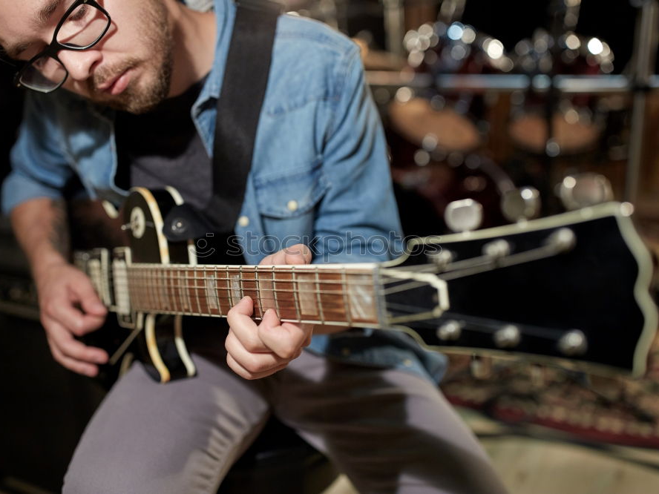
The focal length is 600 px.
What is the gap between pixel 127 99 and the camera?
0.84m

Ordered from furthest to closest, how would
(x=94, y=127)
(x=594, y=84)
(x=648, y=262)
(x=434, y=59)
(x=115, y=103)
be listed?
(x=434, y=59)
(x=594, y=84)
(x=94, y=127)
(x=115, y=103)
(x=648, y=262)

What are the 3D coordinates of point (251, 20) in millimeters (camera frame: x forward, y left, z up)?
(914, 121, 349)

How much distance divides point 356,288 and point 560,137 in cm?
219

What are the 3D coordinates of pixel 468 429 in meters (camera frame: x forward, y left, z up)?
(0.93, -0.22, -0.28)

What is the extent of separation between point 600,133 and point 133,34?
230cm

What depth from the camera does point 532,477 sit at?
154cm

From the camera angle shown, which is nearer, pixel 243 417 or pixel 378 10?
pixel 243 417

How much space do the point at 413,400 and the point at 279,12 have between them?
65cm

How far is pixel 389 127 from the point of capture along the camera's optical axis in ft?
7.98

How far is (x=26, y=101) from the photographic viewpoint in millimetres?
1182

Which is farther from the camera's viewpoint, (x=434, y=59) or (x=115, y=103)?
(x=434, y=59)

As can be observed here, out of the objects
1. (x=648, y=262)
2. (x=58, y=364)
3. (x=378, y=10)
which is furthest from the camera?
(x=378, y=10)

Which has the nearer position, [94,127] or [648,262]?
[648,262]

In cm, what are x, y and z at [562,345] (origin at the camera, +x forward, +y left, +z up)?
(77, -30, -13)

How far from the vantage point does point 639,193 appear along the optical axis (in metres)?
3.58

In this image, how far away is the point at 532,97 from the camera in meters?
2.58

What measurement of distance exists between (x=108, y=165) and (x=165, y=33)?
29cm

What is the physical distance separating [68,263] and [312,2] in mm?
2019

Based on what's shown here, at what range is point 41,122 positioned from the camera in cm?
116

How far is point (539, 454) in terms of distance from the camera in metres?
1.63

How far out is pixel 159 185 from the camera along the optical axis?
1.01m

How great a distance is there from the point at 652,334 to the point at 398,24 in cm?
315
